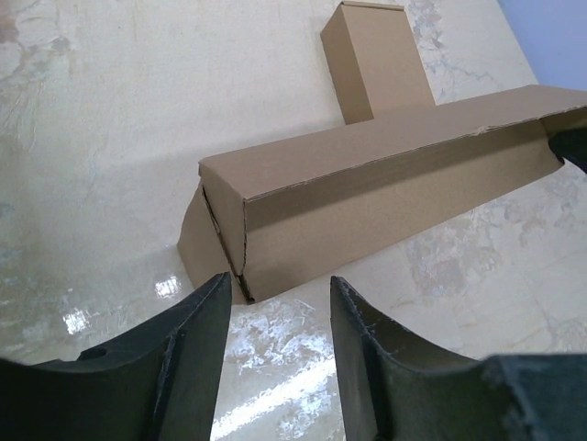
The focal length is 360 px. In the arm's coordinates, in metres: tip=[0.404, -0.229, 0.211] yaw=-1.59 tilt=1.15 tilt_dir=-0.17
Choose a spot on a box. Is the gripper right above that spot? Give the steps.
Box: at (378, 73)
Where the gripper would land: (268, 286)
Offset right in the image ≈ 0.152 m
Offset up in the image ≈ 0.251 m
Image right, in the arm's axes = (cos(yaw), sin(yaw)) = (cos(-1.59), sin(-1.59)) = (-0.019, -1.000)
Image up, in the arm's axes = (-sin(yaw), cos(yaw)) = (1.000, -0.019)
Move = offset right * image right + offset up * image up = 0.152 * (-0.019, -1.000) + 0.251 * (1.000, -0.019) = (0.248, -0.157) m
New position = tip + move = (0.404, -0.229) + (0.248, -0.157) = (0.652, -0.386) m
Length of the move = sqrt(0.248^2 + (-0.157)^2) = 0.294 m
Lined up (within 0.02 m)? 0.294 >= 0.02, so no
